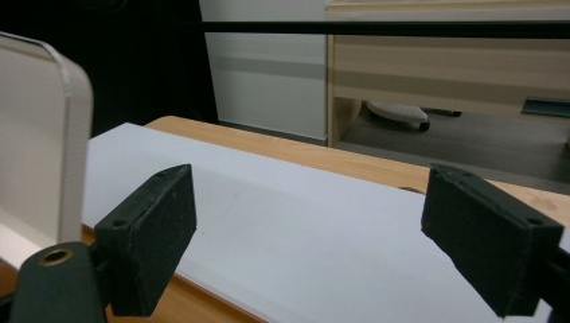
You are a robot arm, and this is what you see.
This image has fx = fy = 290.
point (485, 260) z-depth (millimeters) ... 72
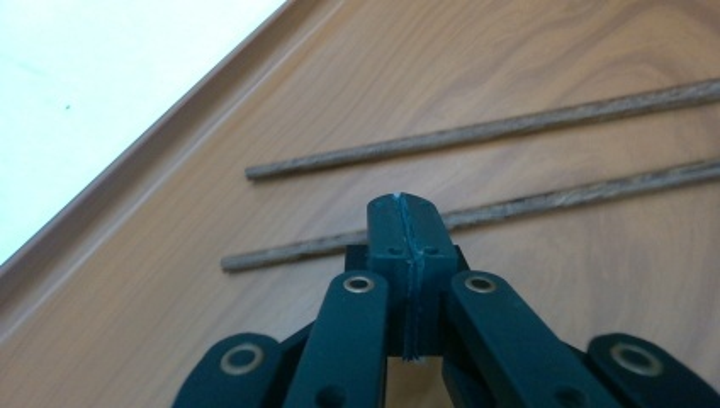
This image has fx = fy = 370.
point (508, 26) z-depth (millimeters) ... 145
